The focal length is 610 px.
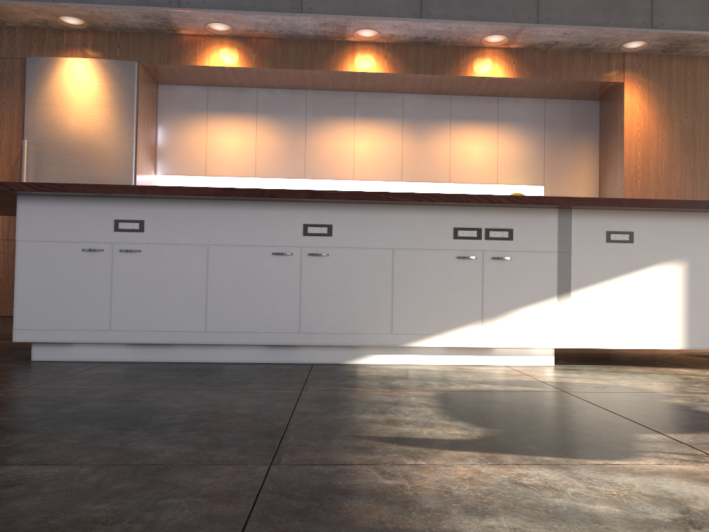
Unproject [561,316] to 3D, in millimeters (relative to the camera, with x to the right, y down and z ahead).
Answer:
(1038, 215, 3524)

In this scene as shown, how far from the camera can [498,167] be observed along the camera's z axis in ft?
20.5

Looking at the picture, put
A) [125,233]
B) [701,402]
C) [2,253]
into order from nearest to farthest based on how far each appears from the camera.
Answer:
[701,402]
[125,233]
[2,253]

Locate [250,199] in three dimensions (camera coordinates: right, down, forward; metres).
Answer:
(-0.71, -0.44, 3.37)

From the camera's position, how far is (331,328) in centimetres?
344

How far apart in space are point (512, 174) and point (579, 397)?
414 centimetres

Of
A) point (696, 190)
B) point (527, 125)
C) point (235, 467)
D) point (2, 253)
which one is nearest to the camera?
point (235, 467)

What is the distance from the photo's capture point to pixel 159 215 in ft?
11.1

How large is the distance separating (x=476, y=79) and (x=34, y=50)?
3.99 meters

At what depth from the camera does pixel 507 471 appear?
4.55ft

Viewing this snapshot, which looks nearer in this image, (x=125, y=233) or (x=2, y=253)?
(x=125, y=233)

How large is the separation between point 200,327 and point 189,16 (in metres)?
3.11

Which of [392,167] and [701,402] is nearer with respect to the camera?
[701,402]

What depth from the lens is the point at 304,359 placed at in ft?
11.4

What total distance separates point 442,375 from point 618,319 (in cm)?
120

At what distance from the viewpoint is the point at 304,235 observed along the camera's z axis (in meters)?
3.44

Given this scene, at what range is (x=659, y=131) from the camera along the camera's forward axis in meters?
5.77

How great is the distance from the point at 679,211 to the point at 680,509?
283 centimetres

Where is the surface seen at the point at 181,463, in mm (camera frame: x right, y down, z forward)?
(-455, 422, 1405)

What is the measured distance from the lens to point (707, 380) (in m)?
3.02

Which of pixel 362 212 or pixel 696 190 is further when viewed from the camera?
pixel 696 190

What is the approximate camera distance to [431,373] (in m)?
3.14

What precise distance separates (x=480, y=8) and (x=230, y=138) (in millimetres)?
2640
